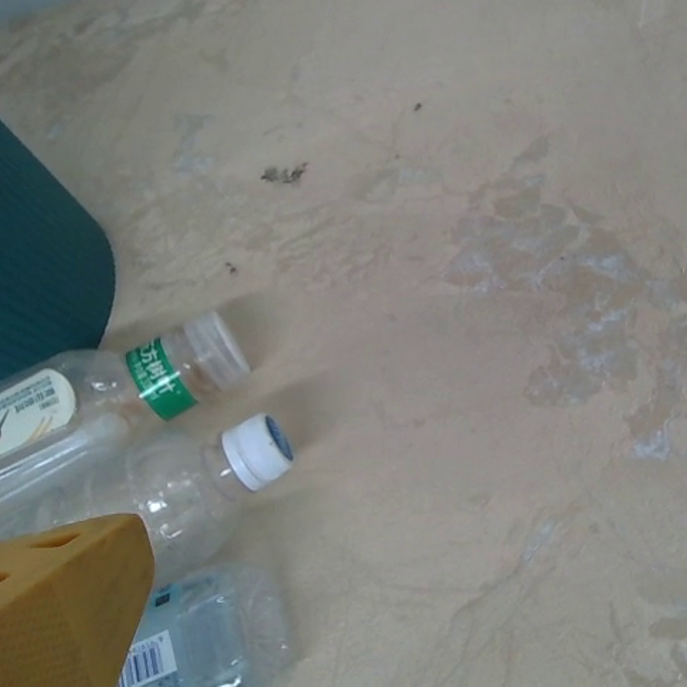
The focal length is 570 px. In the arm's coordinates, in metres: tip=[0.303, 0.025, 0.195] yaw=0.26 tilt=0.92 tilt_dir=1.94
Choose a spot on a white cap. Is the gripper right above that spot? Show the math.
White cap: pixel (255, 447)
Where the gripper would land: (486, 583)
Offset right in the image: about -0.098 m
Offset up in the image: about 0.054 m
Image right, in the arm's axes = (cos(yaw), sin(yaw)) = (cos(0.26), sin(0.26)) = (0.966, 0.257)
Image up, in the arm's axes = (-sin(yaw), cos(yaw)) = (-0.257, 0.966)
Move = offset right * image right + offset up * image up = -0.098 * (0.966, 0.257) + 0.054 * (-0.257, 0.966) = (-0.109, 0.027) m
Goal = tip + move = (0.303, 0.025) + (-0.109, 0.027) = (0.194, 0.052) m
Distance to move = sqrt((-0.109)^2 + 0.027^2) = 0.112 m
Lined up (within 0.02 m)? 0.112 >= 0.02, so no
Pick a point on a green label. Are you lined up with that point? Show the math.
Green label: pixel (161, 385)
Where the gripper would land: (486, 583)
Offset right in the image: about -0.155 m
Offset up in the image: about 0.088 m
Image right, in the arm's axes = (cos(yaw), sin(yaw)) = (cos(0.26), sin(0.26)) = (0.966, 0.257)
Image up, in the arm's axes = (-sin(yaw), cos(yaw)) = (-0.257, 0.966)
Move = offset right * image right + offset up * image up = -0.155 * (0.966, 0.257) + 0.088 * (-0.257, 0.966) = (-0.172, 0.045) m
Goal = tip + move = (0.303, 0.025) + (-0.172, 0.045) = (0.131, 0.070) m
Distance to move = sqrt((-0.172)^2 + 0.045^2) = 0.178 m
Lined up (within 0.02 m)? 0.178 >= 0.02, so no
